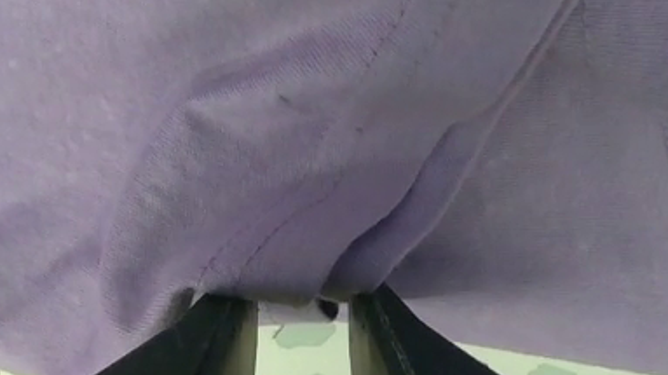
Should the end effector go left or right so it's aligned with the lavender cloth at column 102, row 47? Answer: Left
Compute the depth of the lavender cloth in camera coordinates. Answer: 12.7 centimeters
